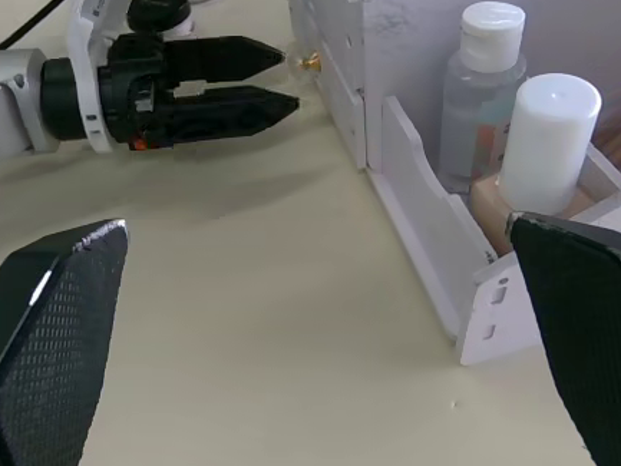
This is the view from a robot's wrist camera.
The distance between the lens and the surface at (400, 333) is twenty-five centimetres.
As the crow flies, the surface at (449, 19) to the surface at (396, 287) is twelve centimetres.
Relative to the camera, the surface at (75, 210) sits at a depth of thirty-two centimetres.
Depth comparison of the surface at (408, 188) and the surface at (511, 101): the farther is the surface at (408, 188).
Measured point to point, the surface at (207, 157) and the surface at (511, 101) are eighteen centimetres apart.
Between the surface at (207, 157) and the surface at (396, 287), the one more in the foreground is the surface at (396, 287).
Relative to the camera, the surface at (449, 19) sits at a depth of twenty-two centimetres.
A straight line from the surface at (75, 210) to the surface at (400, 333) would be nineteen centimetres long.
